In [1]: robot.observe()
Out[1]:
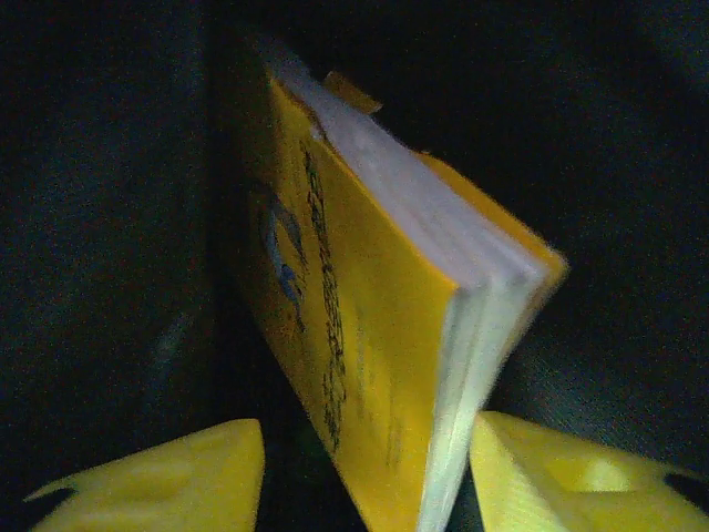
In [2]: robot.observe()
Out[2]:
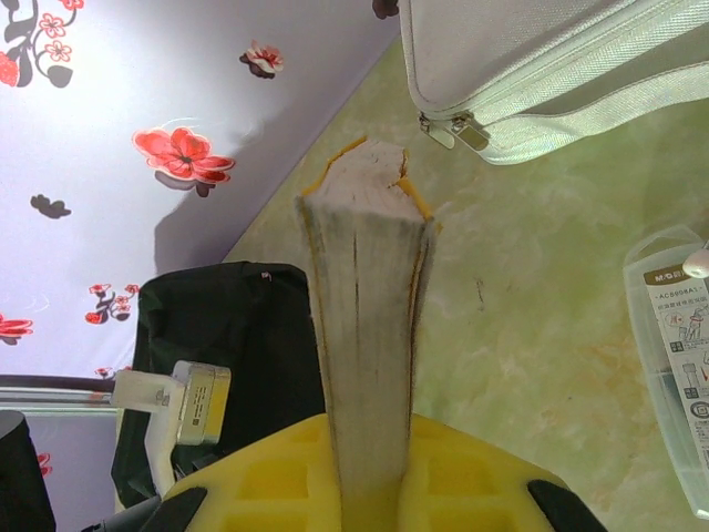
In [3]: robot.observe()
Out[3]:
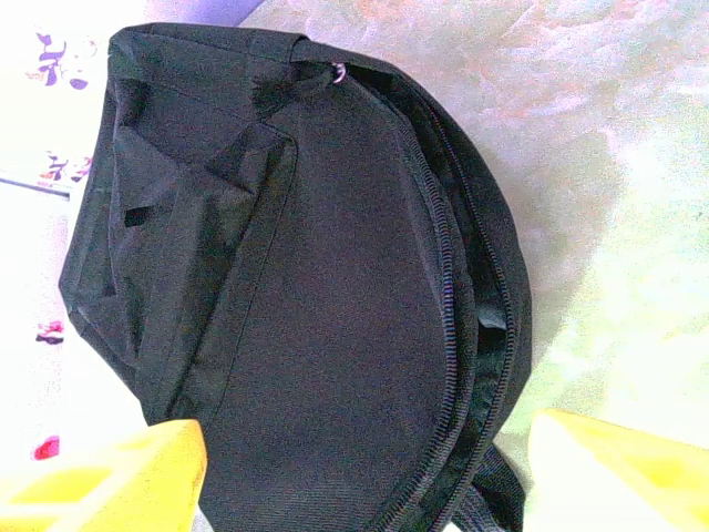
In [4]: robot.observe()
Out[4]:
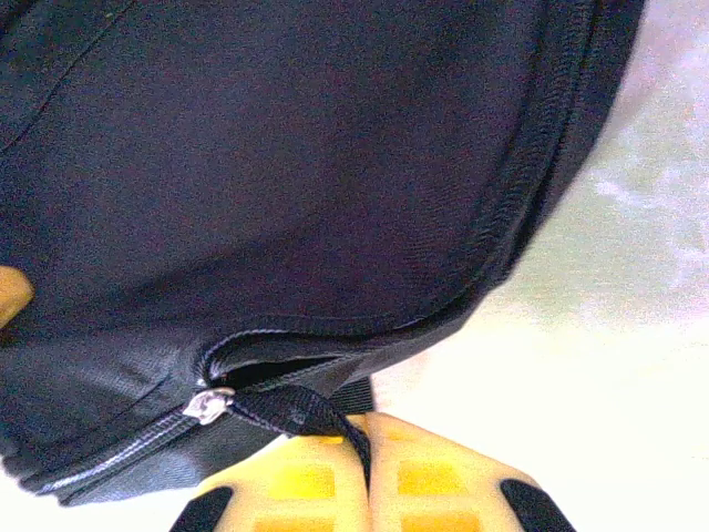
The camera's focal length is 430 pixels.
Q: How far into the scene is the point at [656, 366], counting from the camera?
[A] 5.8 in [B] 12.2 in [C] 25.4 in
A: [A] 5.8 in
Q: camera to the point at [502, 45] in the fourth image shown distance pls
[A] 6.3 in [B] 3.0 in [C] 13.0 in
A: [A] 6.3 in
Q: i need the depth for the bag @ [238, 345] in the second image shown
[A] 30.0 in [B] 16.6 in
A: [B] 16.6 in
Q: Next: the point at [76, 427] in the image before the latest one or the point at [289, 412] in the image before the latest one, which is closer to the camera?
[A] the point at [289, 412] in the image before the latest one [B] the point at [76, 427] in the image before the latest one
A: [A] the point at [289, 412] in the image before the latest one
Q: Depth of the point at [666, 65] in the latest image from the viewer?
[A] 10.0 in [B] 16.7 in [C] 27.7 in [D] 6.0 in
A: [D] 6.0 in
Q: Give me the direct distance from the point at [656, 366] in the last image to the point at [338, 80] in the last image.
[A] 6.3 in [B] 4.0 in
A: [A] 6.3 in
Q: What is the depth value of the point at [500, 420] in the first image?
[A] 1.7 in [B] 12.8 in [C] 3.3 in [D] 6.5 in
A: [C] 3.3 in
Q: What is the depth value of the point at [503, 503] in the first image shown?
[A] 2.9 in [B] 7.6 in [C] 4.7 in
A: [A] 2.9 in
